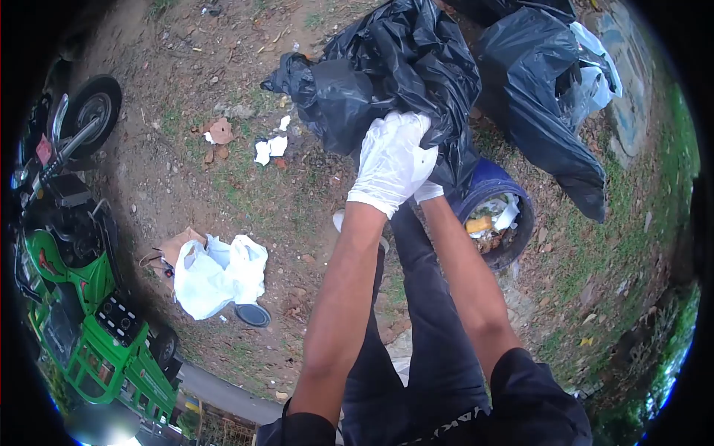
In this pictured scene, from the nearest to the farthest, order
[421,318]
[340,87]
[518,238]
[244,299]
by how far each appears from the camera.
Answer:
1. [340,87]
2. [421,318]
3. [518,238]
4. [244,299]

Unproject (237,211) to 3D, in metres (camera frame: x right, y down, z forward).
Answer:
(-0.613, -0.088, 1.020)

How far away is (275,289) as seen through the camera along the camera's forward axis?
4.332 ft

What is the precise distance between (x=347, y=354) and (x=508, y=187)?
509mm

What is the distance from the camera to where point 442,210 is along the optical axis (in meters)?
0.355

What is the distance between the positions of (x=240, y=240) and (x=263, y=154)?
0.449 m

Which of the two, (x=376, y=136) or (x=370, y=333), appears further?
(x=370, y=333)

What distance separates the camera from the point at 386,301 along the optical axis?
4.372ft

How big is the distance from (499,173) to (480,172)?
0.207ft

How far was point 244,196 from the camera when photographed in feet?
3.223

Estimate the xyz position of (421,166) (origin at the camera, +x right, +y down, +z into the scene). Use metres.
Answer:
(0.068, -0.070, 0.245)

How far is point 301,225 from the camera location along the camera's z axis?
3.488 ft

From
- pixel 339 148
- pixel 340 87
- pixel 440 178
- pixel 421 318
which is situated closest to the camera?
pixel 340 87

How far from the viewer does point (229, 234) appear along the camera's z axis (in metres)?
1.106

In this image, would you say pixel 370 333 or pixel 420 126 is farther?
pixel 370 333

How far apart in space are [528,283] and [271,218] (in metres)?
1.686

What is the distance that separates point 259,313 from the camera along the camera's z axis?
1.415 m

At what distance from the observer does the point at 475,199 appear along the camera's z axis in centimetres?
50.0

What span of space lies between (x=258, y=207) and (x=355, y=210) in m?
0.902

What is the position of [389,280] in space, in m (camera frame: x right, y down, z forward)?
(0.161, 0.286, 1.250)

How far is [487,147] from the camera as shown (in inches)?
34.76

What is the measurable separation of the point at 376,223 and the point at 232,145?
0.918 meters

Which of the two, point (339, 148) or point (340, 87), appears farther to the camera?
point (339, 148)
